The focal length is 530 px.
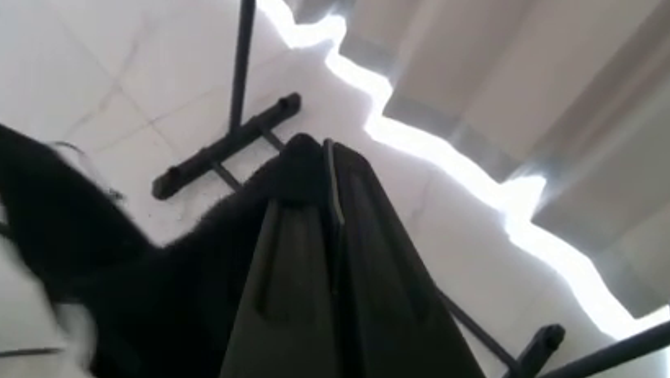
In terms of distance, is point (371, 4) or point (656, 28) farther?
point (371, 4)

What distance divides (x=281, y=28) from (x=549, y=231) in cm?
77.9

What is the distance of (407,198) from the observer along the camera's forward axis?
3.776 feet

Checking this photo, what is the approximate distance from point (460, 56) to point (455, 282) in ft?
1.664

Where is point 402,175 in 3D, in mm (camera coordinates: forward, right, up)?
(1175, 143, 29)

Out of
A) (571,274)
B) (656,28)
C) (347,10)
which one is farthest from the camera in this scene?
(347,10)

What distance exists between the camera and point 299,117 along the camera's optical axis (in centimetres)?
120.4

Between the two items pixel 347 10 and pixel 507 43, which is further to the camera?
pixel 347 10

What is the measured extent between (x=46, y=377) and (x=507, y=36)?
3.407 ft

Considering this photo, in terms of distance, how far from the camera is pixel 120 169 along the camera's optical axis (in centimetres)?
104.2

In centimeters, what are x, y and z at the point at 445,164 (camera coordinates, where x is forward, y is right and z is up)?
(121.0, 24.0, 5.5)

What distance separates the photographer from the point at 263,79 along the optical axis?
4.048 feet

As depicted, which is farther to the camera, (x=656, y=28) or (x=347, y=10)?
(x=347, y=10)

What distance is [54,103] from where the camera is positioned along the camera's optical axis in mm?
1087

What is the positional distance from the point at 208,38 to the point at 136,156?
37.4 cm

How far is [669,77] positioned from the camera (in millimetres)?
971

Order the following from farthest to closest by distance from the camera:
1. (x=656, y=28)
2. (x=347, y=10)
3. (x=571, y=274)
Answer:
(x=347, y=10) > (x=571, y=274) > (x=656, y=28)

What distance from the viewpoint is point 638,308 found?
3.660 ft

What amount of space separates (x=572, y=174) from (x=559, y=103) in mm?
160

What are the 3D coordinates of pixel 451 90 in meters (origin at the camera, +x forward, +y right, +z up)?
(1.275, 0.270, 0.231)

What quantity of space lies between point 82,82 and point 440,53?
2.707ft

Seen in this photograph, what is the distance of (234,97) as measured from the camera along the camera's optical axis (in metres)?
0.990

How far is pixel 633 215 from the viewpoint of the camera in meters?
1.140
